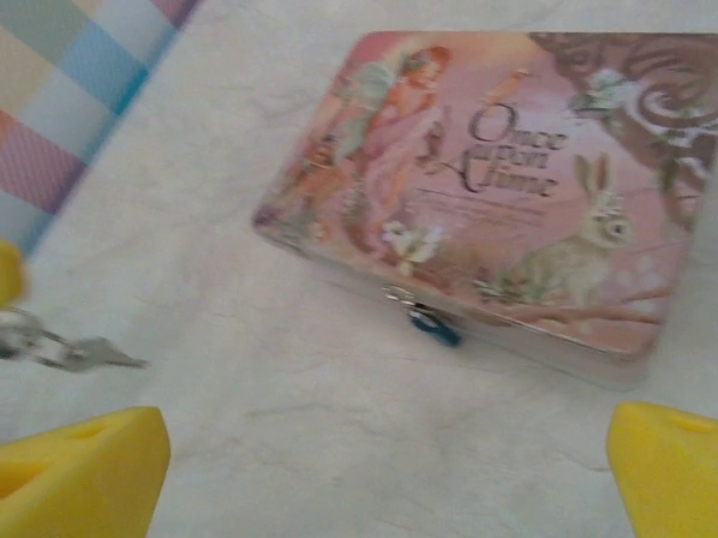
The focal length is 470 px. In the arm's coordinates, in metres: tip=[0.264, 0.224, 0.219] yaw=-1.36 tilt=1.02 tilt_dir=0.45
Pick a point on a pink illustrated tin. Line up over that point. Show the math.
Pink illustrated tin: at (516, 190)
Spot straight below the gripper: (525, 485)
Gap right in the picture ≈ 0.028 m
Gap up in the picture ≈ 0.135 m
Picture right, in the arm's axes = (cos(yaw), sin(yaw)) = (cos(-1.36), sin(-1.36)) = (0.209, -0.978)
Picture up, in the arm's axes = (-sin(yaw), cos(yaw)) = (0.978, 0.209)
Move = gap right · picture right + gap up · picture up = 0.028 · (0.209, -0.978) + 0.135 · (0.978, 0.209) = (0.138, 0.001) m
Target = tip + move = (0.264, 0.224) + (0.138, 0.001) = (0.402, 0.225) m
Distance to move = √(0.138² + 0.001²) = 0.138 m
Lined up before the move (within 0.02 m)? 0.138 ≥ 0.02, so no
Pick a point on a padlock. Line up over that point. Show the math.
Padlock: at (436, 326)
Spot straight below the gripper: (525, 485)
Gap right in the picture ≈ -0.033 m
Gap up in the picture ≈ 0.086 m
Picture right, in the arm's axes = (cos(yaw), sin(yaw)) = (cos(-1.36), sin(-1.36)) = (0.209, -0.978)
Picture up, in the arm's axes = (-sin(yaw), cos(yaw)) = (0.978, 0.209)
Move = gap right · picture right + gap up · picture up = -0.033 · (0.209, -0.978) + 0.086 · (0.978, 0.209) = (0.077, 0.050) m
Target = tip + move = (0.264, 0.224) + (0.077, 0.050) = (0.341, 0.274) m
Distance to move = √(0.077² + 0.050²) = 0.092 m
Lined up before the move (within 0.02 m)? 0.092 ≥ 0.02, so no
